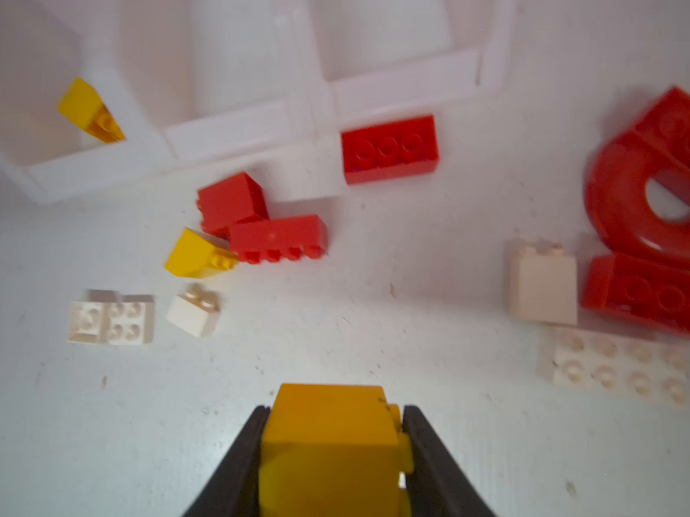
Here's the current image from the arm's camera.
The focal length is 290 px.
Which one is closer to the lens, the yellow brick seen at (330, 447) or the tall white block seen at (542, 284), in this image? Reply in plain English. The yellow brick is closer.
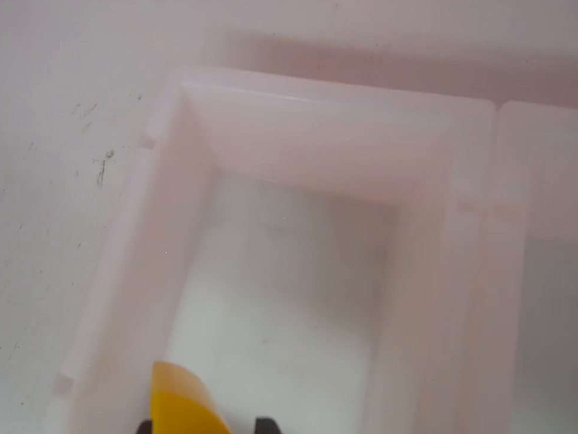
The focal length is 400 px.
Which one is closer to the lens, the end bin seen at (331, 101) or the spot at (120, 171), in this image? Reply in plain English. The end bin seen at (331, 101) is closer.
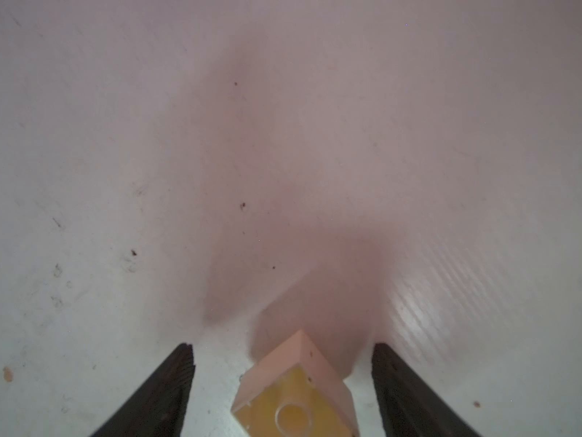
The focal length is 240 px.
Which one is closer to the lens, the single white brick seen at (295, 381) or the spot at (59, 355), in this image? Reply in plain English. The single white brick seen at (295, 381) is closer.
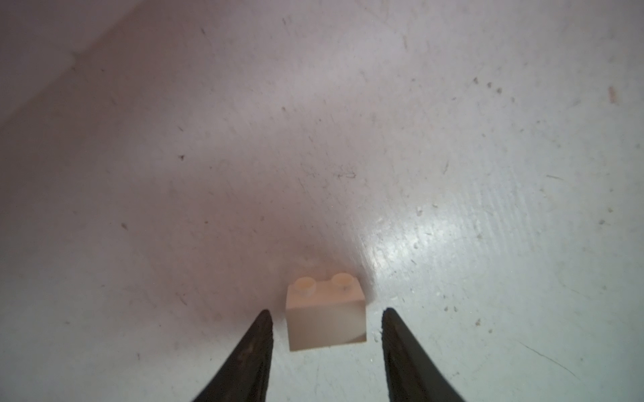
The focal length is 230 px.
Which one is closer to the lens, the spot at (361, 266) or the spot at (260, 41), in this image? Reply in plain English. The spot at (260, 41) is closer.
